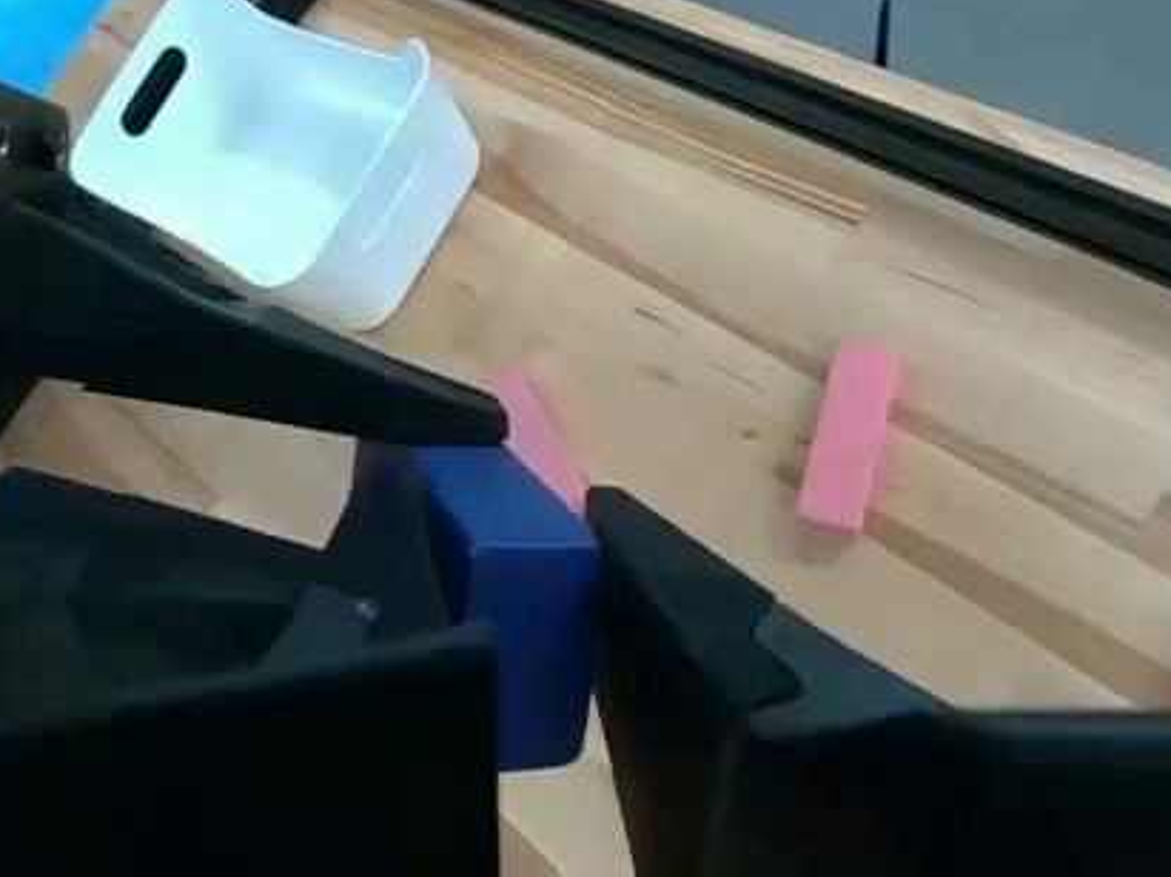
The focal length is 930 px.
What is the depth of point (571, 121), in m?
0.480
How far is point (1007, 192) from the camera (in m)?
0.374
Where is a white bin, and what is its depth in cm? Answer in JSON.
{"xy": [300, 163], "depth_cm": 54.0}
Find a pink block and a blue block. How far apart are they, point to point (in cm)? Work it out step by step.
Pink block: at (864, 368), depth ≈ 36.9 cm
Blue block: at (517, 550), depth ≈ 9.1 cm
Gap in the image plane ≈ 14.7 cm
Depth gap = 36.9 − 9.1 = 27.8 cm
Distance = √(gap in the image plane² + depth gap²) = √(14.7² + 27.8²) = 31.4 cm
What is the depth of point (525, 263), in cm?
46.3
